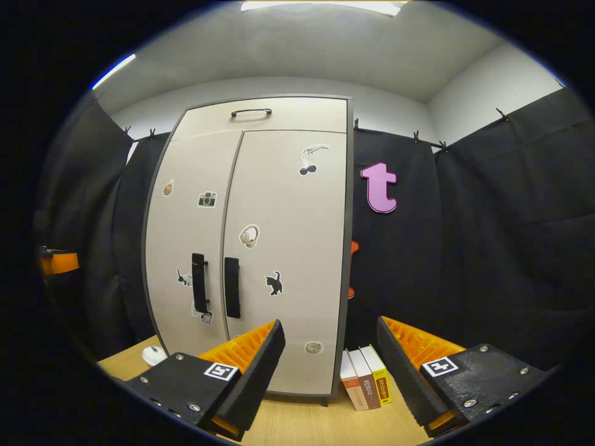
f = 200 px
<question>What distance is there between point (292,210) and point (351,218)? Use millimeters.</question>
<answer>~120 mm.</answer>
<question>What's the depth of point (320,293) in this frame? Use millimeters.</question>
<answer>~365 mm.</answer>
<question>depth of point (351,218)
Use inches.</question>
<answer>~15.5 in.</answer>
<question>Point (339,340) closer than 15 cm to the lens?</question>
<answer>No.</answer>
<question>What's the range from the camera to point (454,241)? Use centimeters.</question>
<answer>~72.2 cm.</answer>
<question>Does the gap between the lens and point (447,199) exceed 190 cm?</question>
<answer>No.</answer>
